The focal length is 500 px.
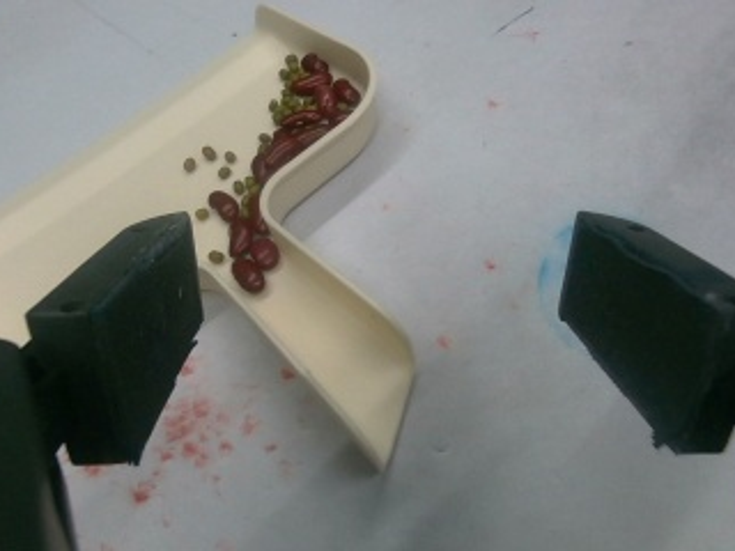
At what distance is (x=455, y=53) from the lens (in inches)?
8.18

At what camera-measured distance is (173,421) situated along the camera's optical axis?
0.463ft

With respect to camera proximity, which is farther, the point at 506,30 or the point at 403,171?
the point at 506,30

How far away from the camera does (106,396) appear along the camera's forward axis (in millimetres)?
70

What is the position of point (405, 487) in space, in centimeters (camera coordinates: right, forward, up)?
(0.9, 12.4, -5.3)

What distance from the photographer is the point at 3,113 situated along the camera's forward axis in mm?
237

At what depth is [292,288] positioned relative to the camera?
0.159 meters

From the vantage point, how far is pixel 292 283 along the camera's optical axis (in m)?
0.160

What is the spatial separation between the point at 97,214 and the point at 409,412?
14.3 cm

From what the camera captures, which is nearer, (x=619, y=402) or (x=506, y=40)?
(x=619, y=402)

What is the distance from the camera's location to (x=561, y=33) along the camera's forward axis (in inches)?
8.05

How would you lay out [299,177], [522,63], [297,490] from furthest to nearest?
[522,63], [299,177], [297,490]

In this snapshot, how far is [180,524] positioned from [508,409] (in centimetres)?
9.0

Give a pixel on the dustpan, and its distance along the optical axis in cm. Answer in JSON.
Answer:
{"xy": [352, 354], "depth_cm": 14.4}

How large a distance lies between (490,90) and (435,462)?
0.140 meters

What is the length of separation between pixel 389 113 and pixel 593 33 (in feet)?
0.295

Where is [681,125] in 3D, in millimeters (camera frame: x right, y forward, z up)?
(106, 170, 51)

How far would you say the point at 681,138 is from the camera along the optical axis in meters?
0.168

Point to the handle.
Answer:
(272, 173)
